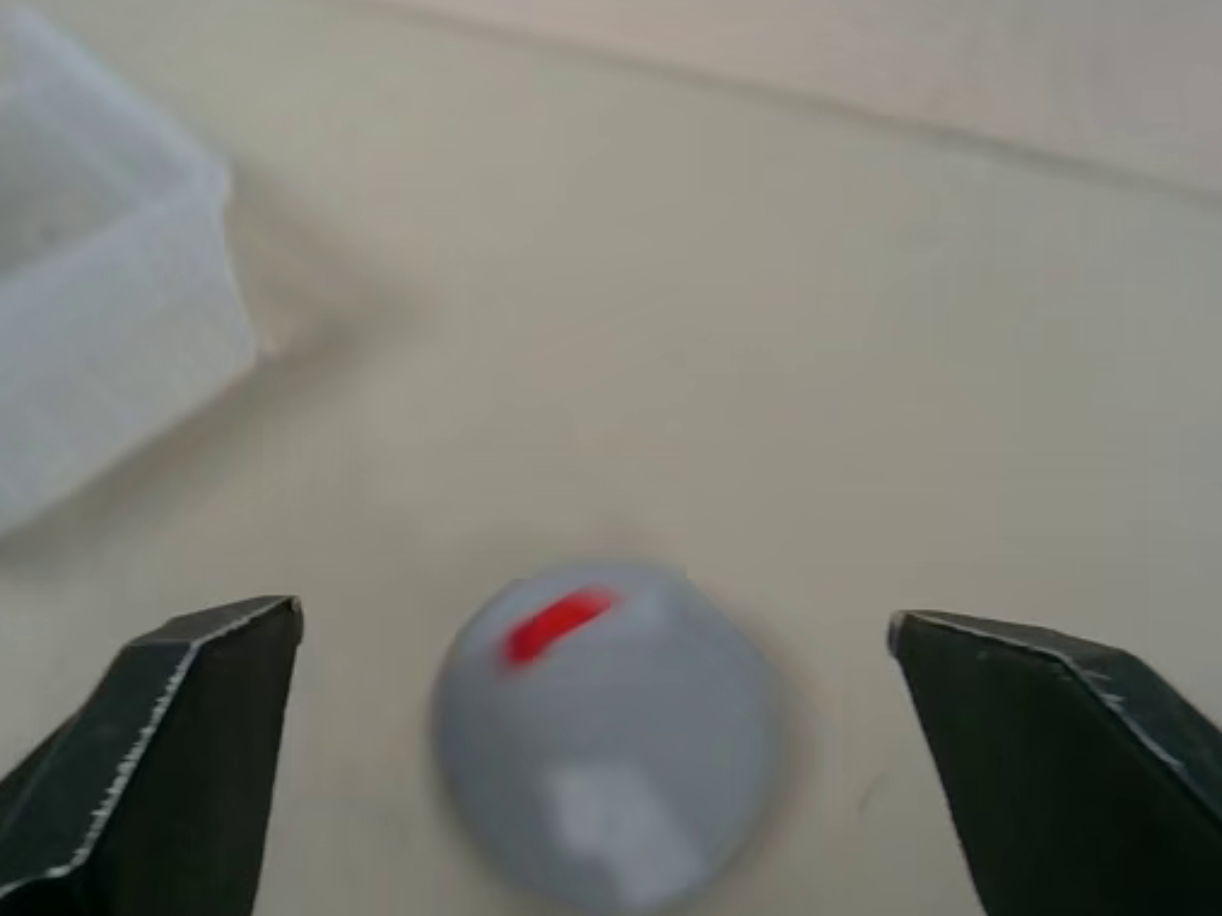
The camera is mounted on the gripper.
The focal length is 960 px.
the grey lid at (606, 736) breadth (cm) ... 6.2
